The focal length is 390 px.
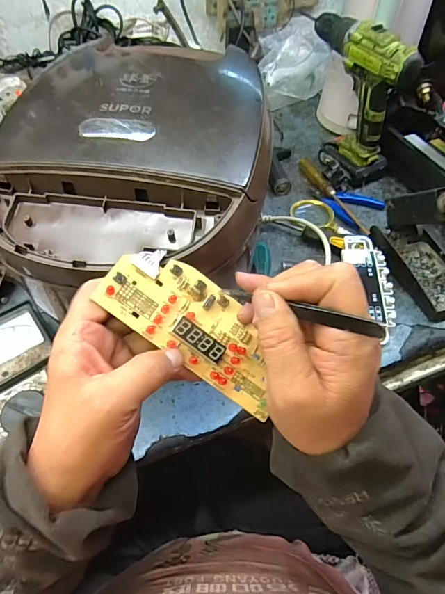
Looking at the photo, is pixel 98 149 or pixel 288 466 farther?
pixel 98 149

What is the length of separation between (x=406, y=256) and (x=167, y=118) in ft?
1.352

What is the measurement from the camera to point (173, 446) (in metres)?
0.428

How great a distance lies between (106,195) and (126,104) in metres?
0.091

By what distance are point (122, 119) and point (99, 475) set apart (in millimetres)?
280

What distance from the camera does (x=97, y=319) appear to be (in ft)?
0.873

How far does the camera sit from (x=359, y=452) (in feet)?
0.754

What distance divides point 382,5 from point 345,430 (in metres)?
0.627

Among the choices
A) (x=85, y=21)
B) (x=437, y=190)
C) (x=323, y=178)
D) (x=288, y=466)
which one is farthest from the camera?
(x=85, y=21)

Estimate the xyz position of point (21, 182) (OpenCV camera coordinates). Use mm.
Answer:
(-170, -97, 331)

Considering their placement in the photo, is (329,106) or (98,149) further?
(329,106)

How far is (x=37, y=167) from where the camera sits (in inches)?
12.78

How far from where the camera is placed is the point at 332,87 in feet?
2.472

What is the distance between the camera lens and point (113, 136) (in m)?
0.328

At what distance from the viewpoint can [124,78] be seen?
37.0 cm

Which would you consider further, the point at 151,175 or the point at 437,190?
the point at 437,190

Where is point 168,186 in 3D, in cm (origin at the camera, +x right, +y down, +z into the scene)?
(-4.4, -9.0, 31.6)

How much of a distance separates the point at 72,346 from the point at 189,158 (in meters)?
0.176

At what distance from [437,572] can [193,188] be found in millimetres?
317

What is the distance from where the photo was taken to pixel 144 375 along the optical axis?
239 millimetres

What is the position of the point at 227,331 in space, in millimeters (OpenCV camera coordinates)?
(4, 26, 294)

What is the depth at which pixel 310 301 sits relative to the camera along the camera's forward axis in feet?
0.746

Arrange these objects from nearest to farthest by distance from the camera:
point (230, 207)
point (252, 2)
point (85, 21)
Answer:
point (230, 207) < point (85, 21) < point (252, 2)
